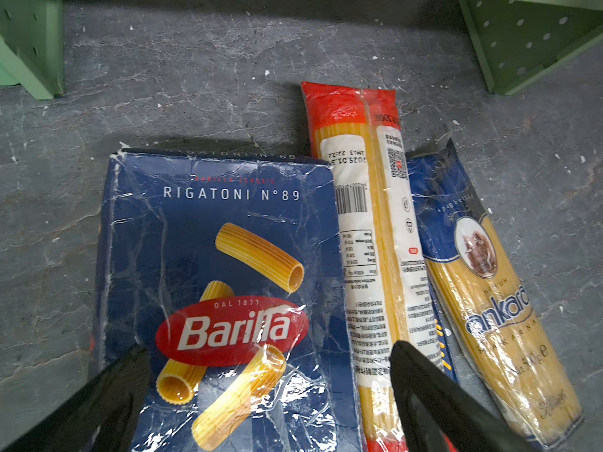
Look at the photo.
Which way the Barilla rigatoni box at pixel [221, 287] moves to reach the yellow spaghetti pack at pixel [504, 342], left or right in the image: right.
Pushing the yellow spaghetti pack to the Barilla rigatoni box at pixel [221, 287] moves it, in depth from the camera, closer
